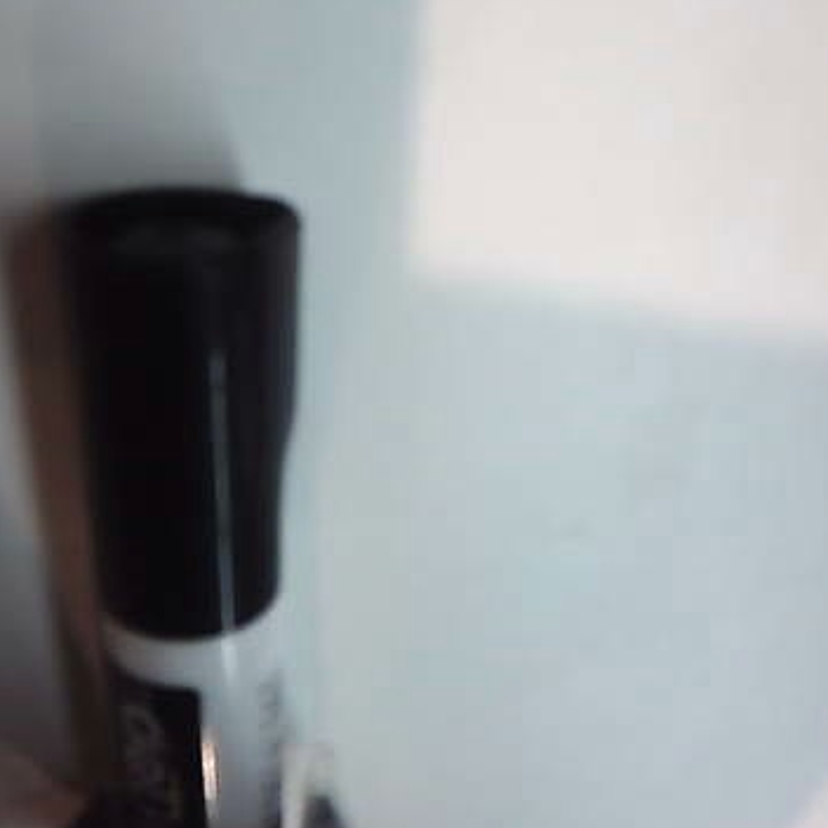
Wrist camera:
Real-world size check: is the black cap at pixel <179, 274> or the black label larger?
black cap
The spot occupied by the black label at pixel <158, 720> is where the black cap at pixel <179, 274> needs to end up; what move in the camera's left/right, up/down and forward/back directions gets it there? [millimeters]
left 4, down 34 and forward 17
